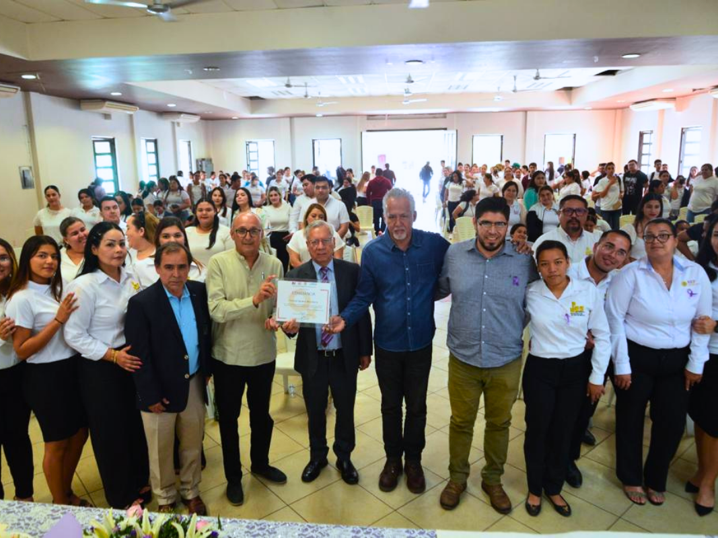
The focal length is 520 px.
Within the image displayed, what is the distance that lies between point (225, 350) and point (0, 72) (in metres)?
7.34

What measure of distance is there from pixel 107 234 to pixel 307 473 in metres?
1.86

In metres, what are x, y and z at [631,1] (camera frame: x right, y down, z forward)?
(2.90, -2.86, 5.65)

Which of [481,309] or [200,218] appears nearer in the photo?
[481,309]

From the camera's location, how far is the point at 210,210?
4429mm

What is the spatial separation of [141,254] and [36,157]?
27.9 ft

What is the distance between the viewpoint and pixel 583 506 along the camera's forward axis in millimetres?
3056

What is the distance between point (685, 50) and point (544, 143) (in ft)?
43.0

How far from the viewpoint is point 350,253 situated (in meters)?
4.99

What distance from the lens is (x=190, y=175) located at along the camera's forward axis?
51.8ft

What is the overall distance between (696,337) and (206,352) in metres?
2.67

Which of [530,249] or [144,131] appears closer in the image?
[530,249]

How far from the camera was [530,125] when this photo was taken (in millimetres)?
19318

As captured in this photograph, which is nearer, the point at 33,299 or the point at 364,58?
the point at 33,299

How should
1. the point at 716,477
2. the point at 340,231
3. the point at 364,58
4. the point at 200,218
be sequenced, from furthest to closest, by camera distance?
1. the point at 364,58
2. the point at 340,231
3. the point at 200,218
4. the point at 716,477

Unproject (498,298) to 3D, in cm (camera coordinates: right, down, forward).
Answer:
(74, 15, 279)

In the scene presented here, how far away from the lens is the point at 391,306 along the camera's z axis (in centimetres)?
298

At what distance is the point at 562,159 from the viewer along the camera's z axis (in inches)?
761

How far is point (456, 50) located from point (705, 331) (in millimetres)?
4746

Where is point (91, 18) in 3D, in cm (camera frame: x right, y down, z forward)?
(-312, -293, 605)

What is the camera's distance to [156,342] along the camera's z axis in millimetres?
2607

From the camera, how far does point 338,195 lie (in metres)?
8.75

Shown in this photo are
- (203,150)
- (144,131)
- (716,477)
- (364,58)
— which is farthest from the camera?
(203,150)
